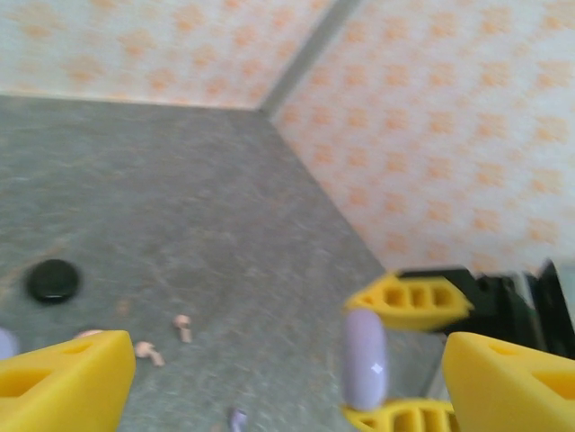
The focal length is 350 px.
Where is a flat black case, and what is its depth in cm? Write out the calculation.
Location: (53, 280)
Edge pixels: (52, 259), (52, 304)
Size in the image = 304 - 259 = 45 px
Physical size ≈ 4.7 cm
Depth = focal length × physical size / size in the image = 350 × 4.7 / 45 = 36.6 cm
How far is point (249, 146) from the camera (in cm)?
77.3
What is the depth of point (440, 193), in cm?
75.5
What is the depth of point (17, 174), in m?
0.42
